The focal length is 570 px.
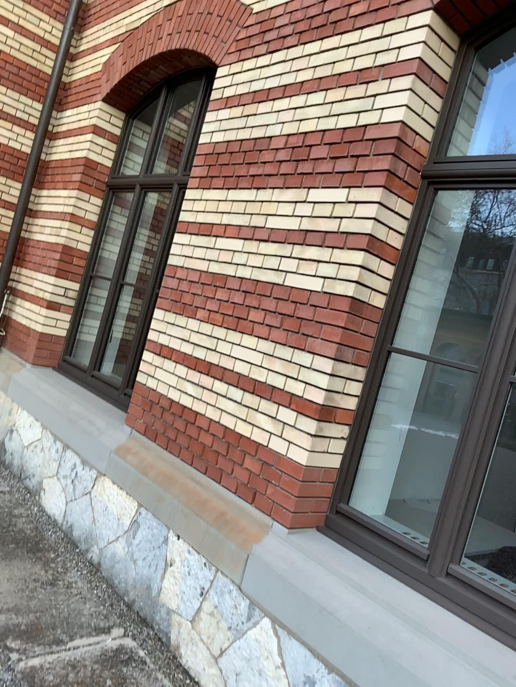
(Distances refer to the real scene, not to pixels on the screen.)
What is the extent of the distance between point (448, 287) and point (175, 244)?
7.05ft

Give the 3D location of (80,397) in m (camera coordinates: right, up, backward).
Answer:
(-1.31, -0.46, -4.25)

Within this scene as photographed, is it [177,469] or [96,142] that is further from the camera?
[96,142]

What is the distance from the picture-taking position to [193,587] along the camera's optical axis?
274cm

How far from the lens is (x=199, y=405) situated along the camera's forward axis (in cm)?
312

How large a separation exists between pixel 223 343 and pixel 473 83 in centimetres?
184

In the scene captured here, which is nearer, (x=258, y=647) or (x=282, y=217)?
(x=258, y=647)

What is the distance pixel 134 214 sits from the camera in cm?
451

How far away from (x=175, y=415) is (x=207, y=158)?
1.56 metres

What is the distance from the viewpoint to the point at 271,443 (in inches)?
106

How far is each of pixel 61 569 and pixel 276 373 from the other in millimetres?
1755

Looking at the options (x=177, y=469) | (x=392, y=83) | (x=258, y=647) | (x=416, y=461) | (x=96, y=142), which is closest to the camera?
(x=258, y=647)

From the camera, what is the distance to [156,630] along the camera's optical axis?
289 centimetres

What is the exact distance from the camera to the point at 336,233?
2.68 m

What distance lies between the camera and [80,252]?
4.95 m

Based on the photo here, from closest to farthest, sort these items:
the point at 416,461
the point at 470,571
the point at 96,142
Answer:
the point at 470,571 < the point at 416,461 < the point at 96,142

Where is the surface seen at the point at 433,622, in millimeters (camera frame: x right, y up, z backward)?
(613, -1003, -1995)

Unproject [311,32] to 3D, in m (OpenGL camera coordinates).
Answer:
(0.28, 1.59, -2.98)

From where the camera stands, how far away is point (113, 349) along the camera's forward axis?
452 cm

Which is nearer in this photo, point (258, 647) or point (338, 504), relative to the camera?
point (258, 647)

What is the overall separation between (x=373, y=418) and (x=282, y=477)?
0.53 m

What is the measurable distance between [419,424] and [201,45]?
3.16 m

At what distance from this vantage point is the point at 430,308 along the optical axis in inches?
116
